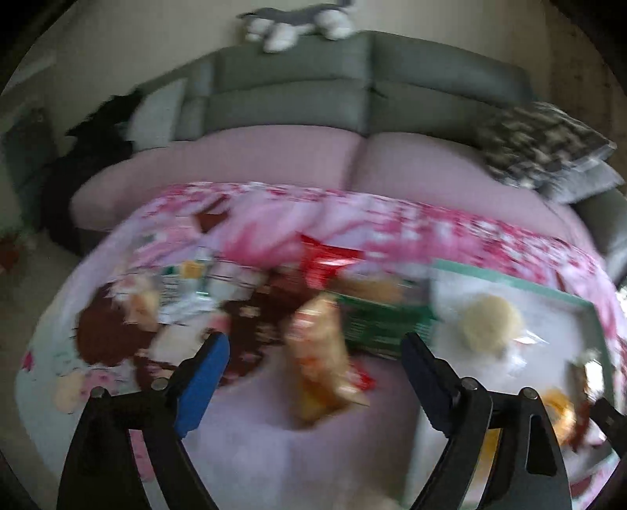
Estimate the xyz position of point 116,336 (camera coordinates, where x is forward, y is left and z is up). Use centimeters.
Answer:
(19.9, 22.2, -7.5)

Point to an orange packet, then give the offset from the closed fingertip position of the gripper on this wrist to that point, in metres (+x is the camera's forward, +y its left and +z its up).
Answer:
(317, 353), offset (0.021, -0.004, -0.020)

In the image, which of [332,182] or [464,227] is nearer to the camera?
[464,227]

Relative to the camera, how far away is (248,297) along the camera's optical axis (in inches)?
9.40

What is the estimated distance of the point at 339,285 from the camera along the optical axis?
20.1 centimetres

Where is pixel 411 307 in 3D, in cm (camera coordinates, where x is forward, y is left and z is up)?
(17.4, -7.7, -2.9)

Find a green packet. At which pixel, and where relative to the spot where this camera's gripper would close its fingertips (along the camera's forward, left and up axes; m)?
[380,322], offset (0.049, -0.053, -0.006)

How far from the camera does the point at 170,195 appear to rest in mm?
416

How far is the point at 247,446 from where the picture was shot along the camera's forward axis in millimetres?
139

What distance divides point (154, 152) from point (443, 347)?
3.977ft

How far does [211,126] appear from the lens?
92.1 centimetres

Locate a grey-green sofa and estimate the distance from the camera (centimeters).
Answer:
(313,98), 77.6 centimeters

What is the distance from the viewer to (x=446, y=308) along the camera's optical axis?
0.212 meters

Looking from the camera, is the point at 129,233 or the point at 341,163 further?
the point at 341,163

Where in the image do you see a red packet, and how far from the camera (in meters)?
(325, 263), 0.205 meters

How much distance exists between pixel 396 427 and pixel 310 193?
0.344 m

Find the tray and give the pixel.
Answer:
(509, 281)

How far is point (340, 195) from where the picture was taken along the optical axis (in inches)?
14.56

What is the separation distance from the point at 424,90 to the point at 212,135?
882 mm

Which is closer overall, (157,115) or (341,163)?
(341,163)

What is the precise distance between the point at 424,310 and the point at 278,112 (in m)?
0.953

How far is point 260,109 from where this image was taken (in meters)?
0.823
